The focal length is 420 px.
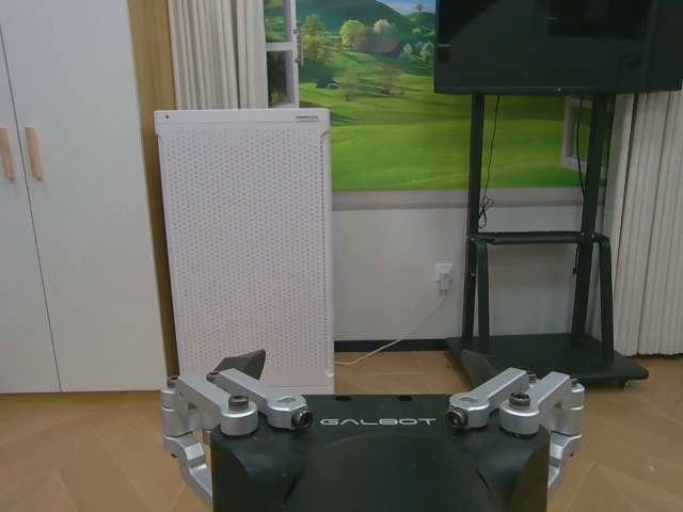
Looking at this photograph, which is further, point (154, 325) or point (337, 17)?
point (337, 17)

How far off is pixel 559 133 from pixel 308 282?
1301 mm

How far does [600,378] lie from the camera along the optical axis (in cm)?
158.9

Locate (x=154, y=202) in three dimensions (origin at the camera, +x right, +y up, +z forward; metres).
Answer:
(-0.644, 0.207, 1.428)

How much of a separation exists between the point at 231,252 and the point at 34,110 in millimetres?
769

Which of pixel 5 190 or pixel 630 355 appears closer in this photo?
pixel 5 190

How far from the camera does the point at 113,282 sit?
1.45m

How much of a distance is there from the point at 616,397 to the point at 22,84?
234.8 cm

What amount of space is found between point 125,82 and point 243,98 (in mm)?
451

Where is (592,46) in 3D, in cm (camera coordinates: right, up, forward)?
(92.7, 80.2, 153.7)

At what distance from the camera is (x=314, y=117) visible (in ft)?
4.28

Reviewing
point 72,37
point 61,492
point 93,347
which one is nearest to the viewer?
point 61,492

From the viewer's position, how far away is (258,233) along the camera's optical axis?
4.581ft

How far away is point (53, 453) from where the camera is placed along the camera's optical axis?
1.32 m

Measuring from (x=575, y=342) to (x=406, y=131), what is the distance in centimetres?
121.1

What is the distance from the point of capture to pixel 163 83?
153.4 cm

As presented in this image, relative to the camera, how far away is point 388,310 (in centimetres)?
200.2

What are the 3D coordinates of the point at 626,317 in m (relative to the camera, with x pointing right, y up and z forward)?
(1.265, -0.244, 1.848)

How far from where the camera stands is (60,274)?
4.757ft

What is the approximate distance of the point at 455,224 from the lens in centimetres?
191.2

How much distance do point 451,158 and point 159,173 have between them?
1.20m

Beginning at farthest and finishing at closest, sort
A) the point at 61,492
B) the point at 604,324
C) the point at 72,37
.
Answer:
the point at 604,324 > the point at 72,37 > the point at 61,492

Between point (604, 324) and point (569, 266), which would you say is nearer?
point (604, 324)
